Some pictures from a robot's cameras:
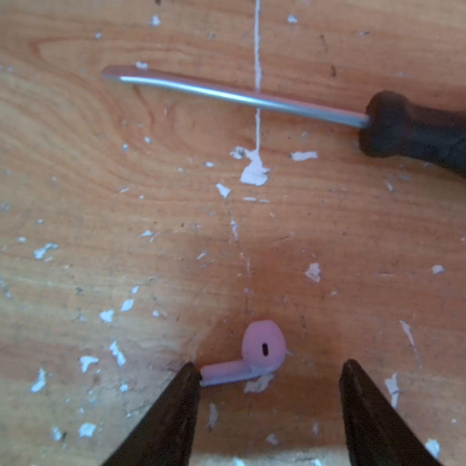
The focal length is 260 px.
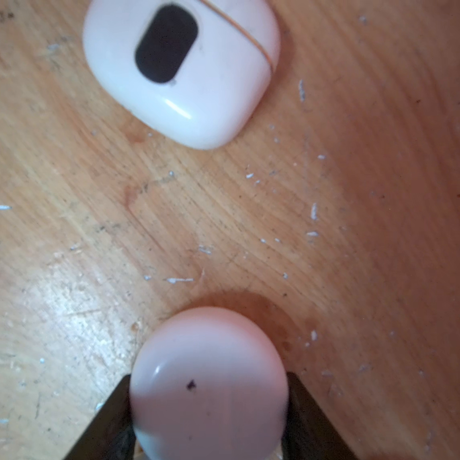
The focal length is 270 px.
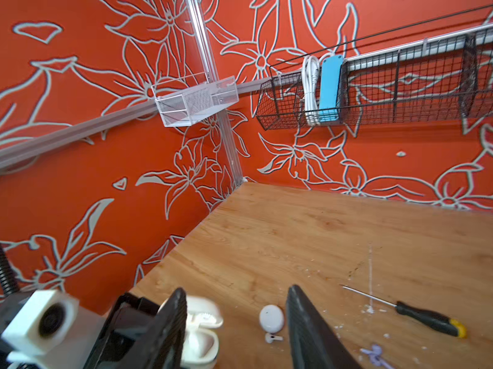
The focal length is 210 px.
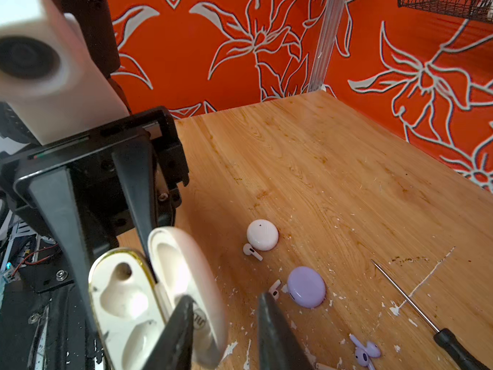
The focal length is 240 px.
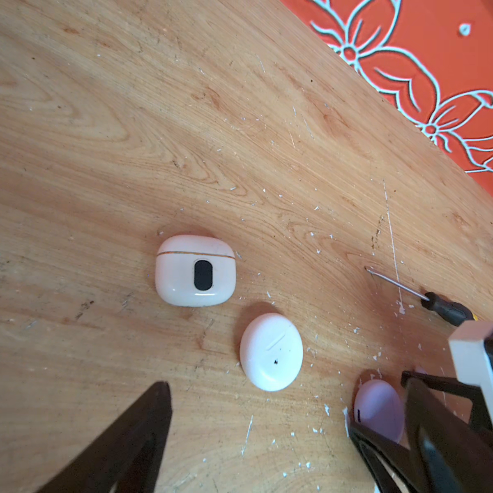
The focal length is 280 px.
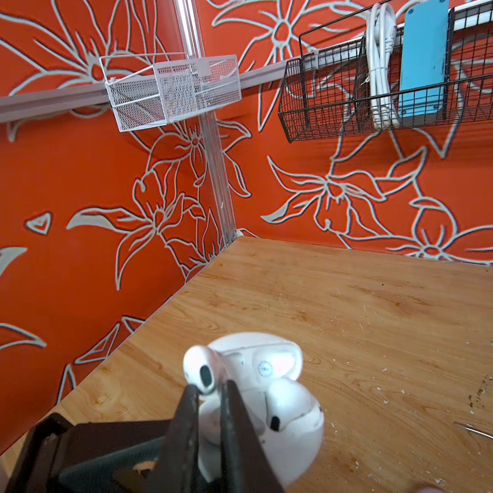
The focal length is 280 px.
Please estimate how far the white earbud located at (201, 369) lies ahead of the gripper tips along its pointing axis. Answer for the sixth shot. approx. 0.4 inches
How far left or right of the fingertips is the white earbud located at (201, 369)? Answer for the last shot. 0.1 inches to the left
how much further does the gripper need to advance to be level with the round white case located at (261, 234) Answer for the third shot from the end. approx. 9.1 inches
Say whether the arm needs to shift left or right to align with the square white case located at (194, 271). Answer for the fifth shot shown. left
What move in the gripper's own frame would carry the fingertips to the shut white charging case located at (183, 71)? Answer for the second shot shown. 0.2 inches to the left, 3.6 inches up and 0.8 inches forward
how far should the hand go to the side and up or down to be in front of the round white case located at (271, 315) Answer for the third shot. 2.9 inches to the right and 13.4 inches down
